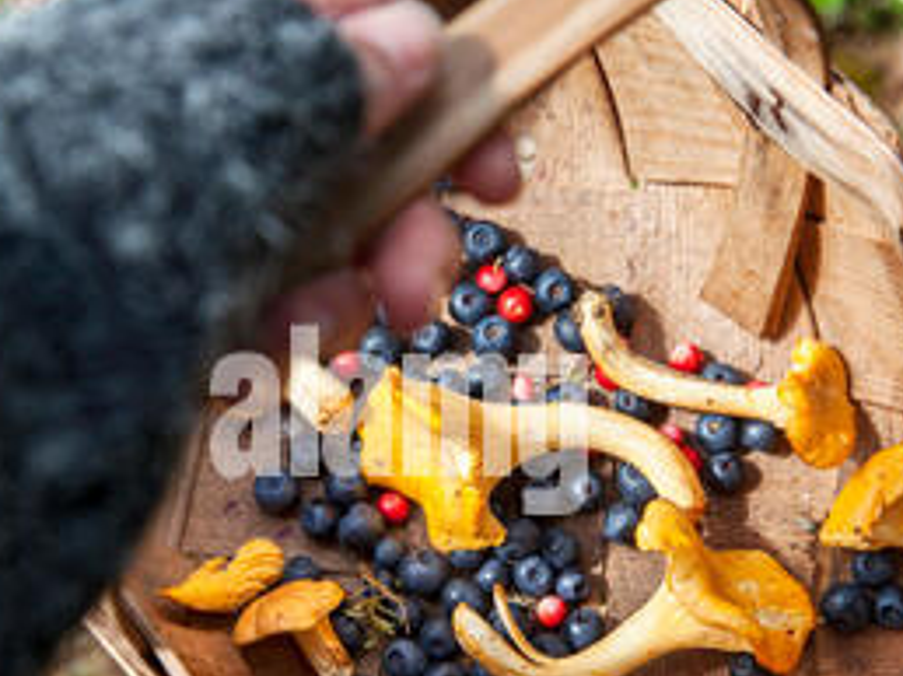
Please tell me how long the chanterelle mushroom at pixel (477, 446) is. Answer in centimetres.

about 7.8 cm

Longest visible extent of the yellow mushroom cap at pixel (729, 590)? Answer in centimetres.

about 3.7 cm

How far from the camera would you say the chanterelle mushroom at pixel (477, 446) is? Answer in centimetres.

about 40.4 cm

